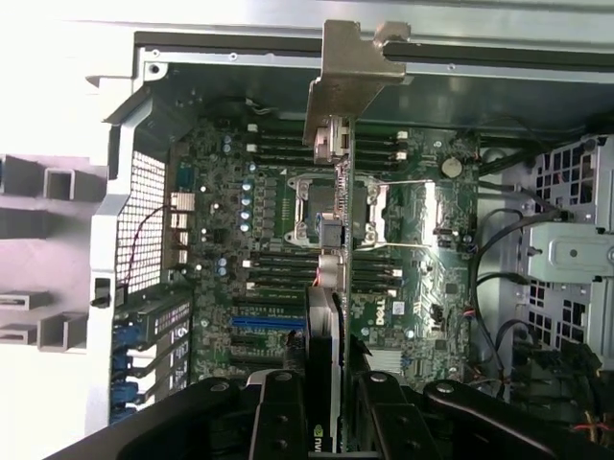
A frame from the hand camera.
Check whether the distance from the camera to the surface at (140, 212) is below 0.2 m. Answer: nope
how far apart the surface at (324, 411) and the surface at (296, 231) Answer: Looks like 0.267 m.
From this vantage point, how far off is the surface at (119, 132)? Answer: It's about 0.255 m away.
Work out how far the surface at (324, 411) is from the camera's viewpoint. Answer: The camera is 0.125 m from the surface at (324, 411).
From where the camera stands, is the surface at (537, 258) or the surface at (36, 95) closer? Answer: Closer: the surface at (537, 258)
